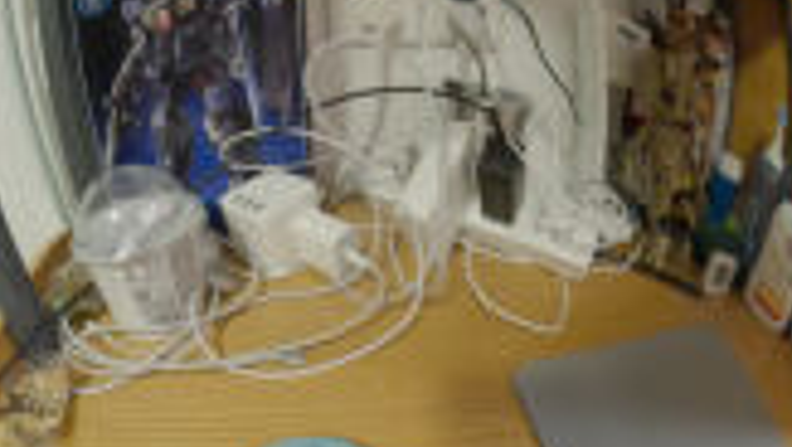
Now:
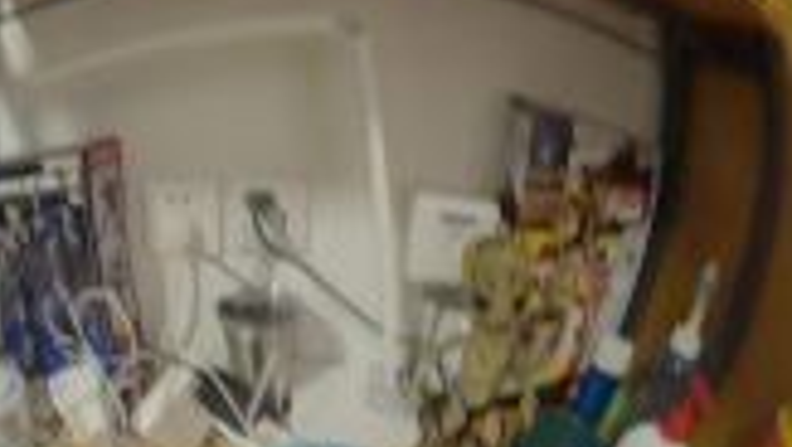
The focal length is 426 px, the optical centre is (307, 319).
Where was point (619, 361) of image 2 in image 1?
[735, 171]
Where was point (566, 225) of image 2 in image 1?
[691, 54]
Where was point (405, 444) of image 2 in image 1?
[625, 234]
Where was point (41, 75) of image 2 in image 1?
out of view
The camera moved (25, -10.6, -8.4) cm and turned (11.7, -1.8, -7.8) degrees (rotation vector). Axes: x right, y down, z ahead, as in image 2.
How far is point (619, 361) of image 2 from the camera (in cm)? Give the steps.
Match in image 1: (735, 171)
Lens distortion: too large to triangulate
Estimated depth ≈ 38.2 cm
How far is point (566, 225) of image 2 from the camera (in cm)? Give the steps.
Match in image 1: (691, 54)
Lens distortion: too large to triangulate
Estimated depth ≈ 36.8 cm
